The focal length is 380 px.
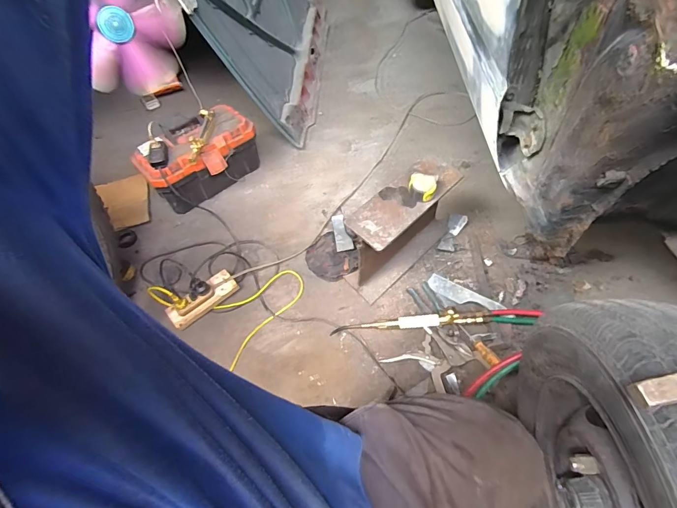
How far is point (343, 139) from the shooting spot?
1531 mm

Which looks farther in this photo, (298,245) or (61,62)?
(298,245)

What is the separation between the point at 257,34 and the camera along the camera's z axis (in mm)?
1432

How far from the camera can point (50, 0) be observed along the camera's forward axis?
150 millimetres

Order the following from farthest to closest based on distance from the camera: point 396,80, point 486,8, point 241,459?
point 396,80 > point 486,8 > point 241,459

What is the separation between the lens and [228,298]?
1.116 metres

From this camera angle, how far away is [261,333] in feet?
3.466

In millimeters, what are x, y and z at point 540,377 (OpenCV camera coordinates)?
(334, 205, 635)

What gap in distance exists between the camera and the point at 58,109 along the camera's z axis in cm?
18.3

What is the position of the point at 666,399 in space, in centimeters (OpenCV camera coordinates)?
(26.6, 11.8, 31.1)

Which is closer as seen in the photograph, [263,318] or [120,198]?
[263,318]

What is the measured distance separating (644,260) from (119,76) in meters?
1.481

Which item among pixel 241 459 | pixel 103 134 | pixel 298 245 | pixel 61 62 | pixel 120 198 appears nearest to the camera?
pixel 61 62

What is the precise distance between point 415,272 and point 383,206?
27.6 centimetres

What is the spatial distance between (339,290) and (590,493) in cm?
72.5

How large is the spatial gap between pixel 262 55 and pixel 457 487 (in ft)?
4.801

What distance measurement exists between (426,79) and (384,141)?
1.659ft

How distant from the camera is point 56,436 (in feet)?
0.518

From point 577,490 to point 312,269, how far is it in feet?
2.665

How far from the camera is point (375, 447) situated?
19.93 inches

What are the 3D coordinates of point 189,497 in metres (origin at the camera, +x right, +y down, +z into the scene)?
(-0.076, 0.123, 0.194)

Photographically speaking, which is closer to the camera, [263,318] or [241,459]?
[241,459]

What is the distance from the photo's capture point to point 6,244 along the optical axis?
16.4 cm
